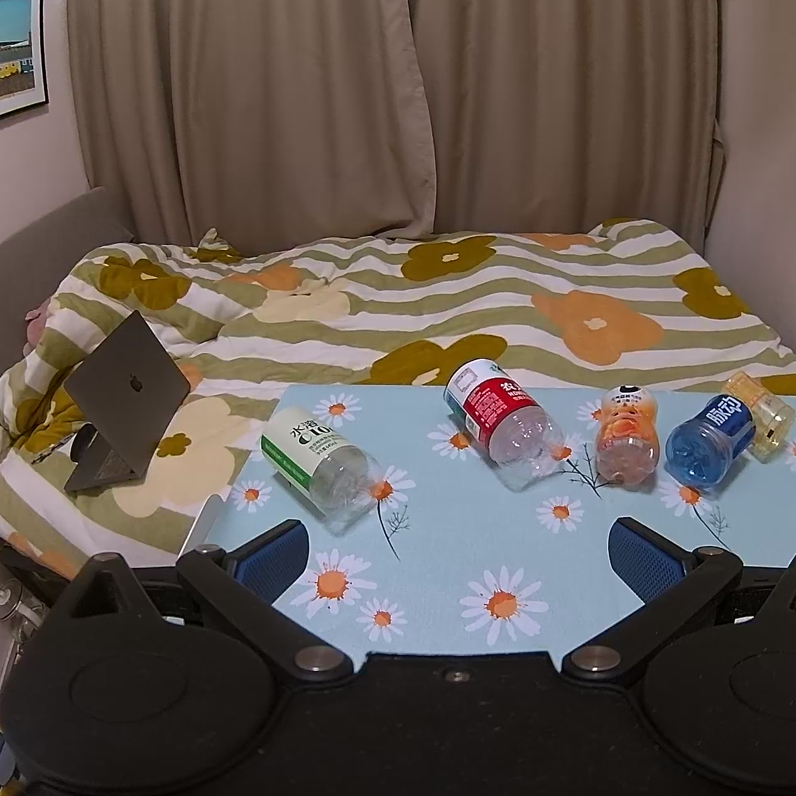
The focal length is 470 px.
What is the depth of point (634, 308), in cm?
100.7
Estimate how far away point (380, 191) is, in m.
1.326
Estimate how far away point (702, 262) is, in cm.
112.5
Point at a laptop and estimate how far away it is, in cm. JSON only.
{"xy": [127, 387], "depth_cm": 67.5}
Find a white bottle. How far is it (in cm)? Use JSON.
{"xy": [333, 473], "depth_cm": 36.8}
